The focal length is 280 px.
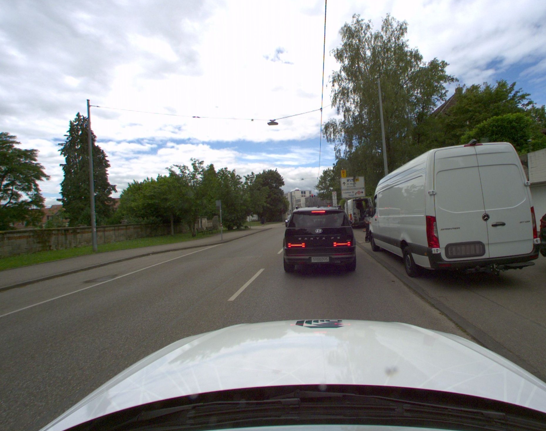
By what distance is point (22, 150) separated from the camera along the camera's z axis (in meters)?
46.0

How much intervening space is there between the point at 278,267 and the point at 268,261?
116 centimetres

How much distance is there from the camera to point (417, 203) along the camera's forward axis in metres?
5.28

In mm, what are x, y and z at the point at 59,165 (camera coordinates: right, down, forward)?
(-32656, -7677, 50126)

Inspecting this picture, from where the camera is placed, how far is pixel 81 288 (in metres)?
8.43

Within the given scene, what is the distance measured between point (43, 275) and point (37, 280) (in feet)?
2.54

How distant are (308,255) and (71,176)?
54688 mm

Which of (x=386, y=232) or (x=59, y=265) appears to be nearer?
(x=386, y=232)

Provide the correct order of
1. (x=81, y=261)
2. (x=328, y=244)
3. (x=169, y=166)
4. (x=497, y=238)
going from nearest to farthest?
(x=497, y=238) → (x=328, y=244) → (x=81, y=261) → (x=169, y=166)

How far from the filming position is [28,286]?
9384mm

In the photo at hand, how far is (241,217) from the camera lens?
116 ft

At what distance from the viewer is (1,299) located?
309 inches

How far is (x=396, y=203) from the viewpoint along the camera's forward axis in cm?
676

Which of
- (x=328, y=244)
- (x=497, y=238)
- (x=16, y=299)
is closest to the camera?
(x=497, y=238)

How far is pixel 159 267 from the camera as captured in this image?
10.9 m

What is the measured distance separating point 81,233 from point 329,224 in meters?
19.7

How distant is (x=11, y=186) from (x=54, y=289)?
2097 inches

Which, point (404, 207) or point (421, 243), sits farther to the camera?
point (404, 207)

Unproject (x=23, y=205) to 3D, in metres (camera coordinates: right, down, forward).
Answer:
(-38.23, -1.52, 51.00)

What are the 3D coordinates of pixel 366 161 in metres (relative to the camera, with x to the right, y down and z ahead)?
(7.07, -3.94, 20.19)

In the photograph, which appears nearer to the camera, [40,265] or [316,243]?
[316,243]

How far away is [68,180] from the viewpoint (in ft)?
165

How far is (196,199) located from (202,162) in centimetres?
306
